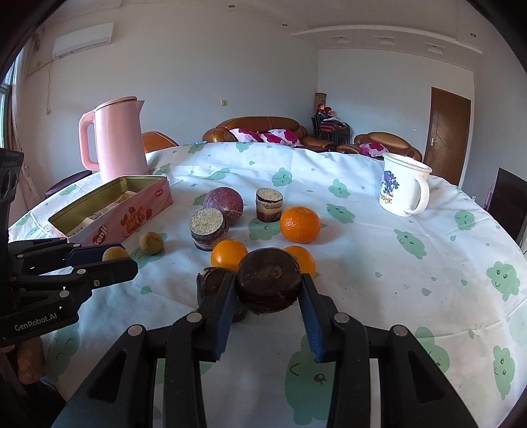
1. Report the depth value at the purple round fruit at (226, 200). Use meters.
It's about 0.236 meters away.
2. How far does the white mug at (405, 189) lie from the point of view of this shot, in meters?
The camera is 0.273 meters from the white mug at (405, 189).
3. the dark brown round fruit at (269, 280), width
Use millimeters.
About 35 millimeters.
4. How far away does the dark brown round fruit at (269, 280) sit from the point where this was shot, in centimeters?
It's 10.4 centimeters away.
